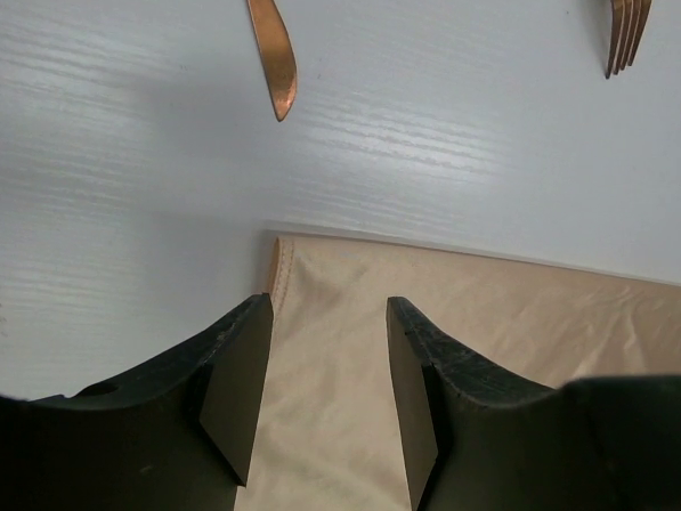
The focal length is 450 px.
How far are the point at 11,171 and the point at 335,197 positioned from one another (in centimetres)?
14.1

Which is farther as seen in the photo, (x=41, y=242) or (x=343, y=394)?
(x=343, y=394)

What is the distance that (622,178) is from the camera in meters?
0.29

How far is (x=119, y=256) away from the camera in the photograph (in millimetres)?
206

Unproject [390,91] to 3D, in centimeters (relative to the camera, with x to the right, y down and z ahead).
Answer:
(2.5, -8.2, 22.3)

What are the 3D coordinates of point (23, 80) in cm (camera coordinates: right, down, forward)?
(-12.4, -6.9, 17.4)

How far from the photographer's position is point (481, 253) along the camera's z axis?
0.27 m

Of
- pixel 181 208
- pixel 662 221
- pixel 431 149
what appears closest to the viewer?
pixel 181 208

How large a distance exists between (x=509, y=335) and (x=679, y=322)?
16.8 centimetres

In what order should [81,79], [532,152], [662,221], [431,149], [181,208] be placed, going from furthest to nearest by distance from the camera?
[662,221] > [532,152] > [431,149] > [181,208] > [81,79]

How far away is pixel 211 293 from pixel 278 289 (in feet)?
0.11

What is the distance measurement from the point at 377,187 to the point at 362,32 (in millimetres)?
75

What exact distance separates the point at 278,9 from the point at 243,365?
15.9cm

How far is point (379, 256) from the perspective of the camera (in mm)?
248

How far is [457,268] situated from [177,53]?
0.19m

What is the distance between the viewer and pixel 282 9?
0.642ft

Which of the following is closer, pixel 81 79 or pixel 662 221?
pixel 81 79

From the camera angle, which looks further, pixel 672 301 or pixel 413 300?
pixel 672 301

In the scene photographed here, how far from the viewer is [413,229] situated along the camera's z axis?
25.0 centimetres

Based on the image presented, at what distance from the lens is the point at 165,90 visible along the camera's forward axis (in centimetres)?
19.2

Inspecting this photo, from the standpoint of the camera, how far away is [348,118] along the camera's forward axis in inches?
8.69

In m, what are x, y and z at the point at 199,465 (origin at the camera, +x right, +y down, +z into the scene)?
(-0.025, 0.038, 0.079)

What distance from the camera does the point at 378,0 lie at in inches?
8.11
